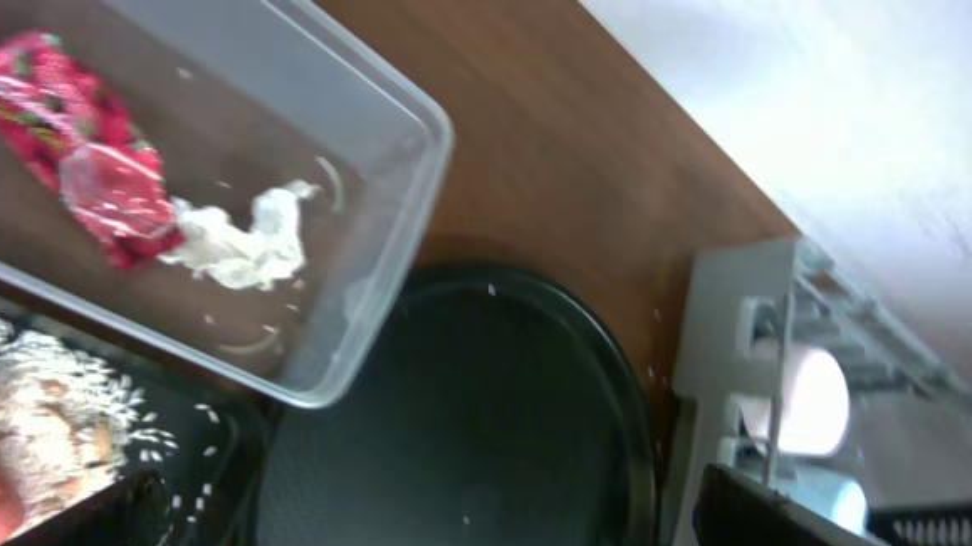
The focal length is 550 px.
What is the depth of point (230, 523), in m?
0.302
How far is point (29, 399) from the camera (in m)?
0.274
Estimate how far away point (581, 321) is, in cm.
46.9
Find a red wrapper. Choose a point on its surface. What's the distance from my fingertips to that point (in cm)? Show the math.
Where the fingertips would meet: at (430, 496), depth ~ 9.5 cm
Red wrapper: at (44, 101), depth ~ 28.7 cm
Forward = object depth - fingertip depth = 28.7 - 9.5 = 19.2 cm
Right of the fingertips ~ -20.7 cm
Down from the fingertips ~ -14.1 cm
Distance = sqrt(forward**2 + right**2 + down**2) = sqrt(19.2**2 + (-20.7)**2 + (-14.1)**2) = 31.6 cm
